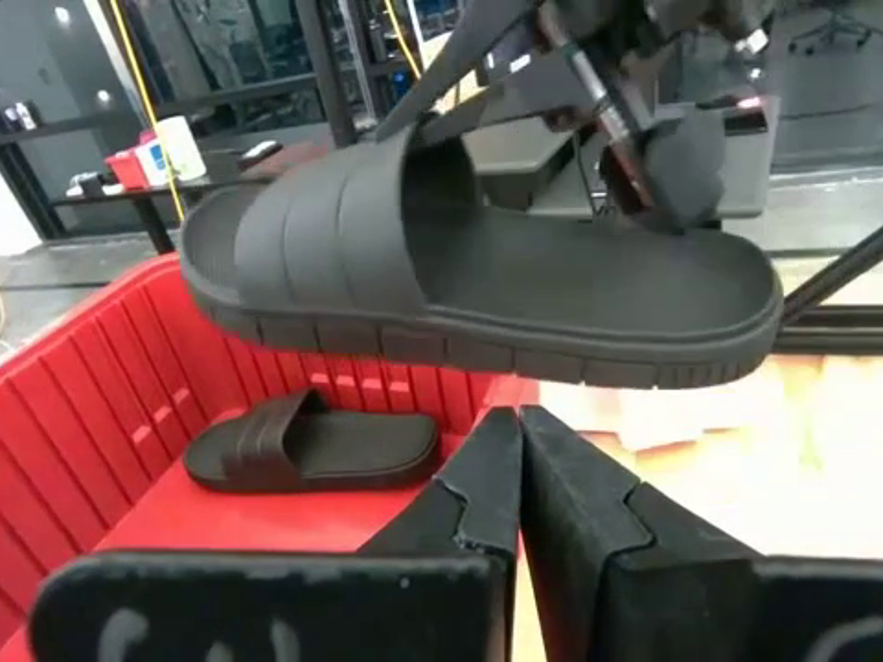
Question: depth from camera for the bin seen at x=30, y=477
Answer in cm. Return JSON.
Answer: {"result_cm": 52}

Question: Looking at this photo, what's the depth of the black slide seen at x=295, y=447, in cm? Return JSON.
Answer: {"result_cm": 63}

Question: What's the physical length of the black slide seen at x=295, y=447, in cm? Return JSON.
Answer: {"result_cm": 27}

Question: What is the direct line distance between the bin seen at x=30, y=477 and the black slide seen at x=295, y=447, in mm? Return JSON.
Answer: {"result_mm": 233}

